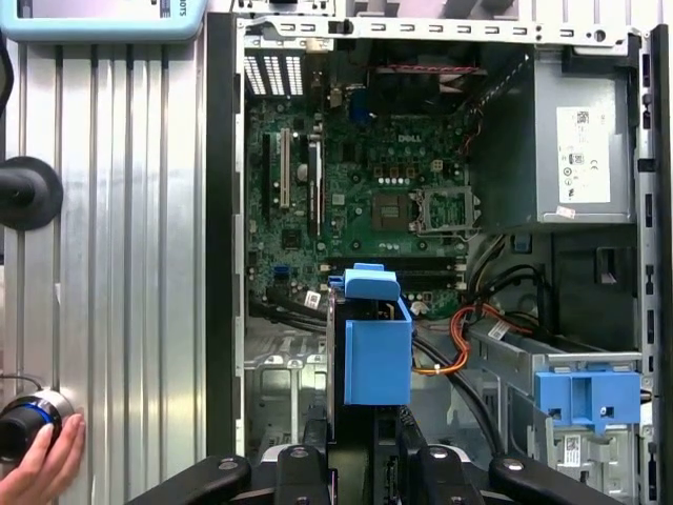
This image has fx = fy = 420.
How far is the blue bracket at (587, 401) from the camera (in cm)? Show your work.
True size ~ 4.2 cm
Endpoints: (587, 371), (587, 425)
Apparent size = 425 - 371 = 54 px
Distance = focal length * true size / apparent size = 420 * 4.2 / 54 = 32.7 cm
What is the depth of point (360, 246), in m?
0.465
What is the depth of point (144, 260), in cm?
47.2
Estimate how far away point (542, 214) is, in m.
0.332
